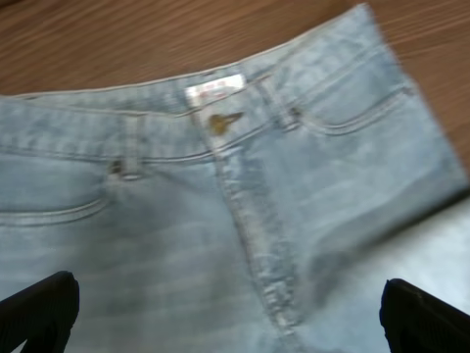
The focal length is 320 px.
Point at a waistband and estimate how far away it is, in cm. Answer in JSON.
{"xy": [112, 123], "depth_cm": 27.1}
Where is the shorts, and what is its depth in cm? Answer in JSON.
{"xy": [210, 204], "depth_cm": 28.0}
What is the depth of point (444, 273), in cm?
28.4
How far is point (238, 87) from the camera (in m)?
0.288
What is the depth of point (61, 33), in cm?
26.8
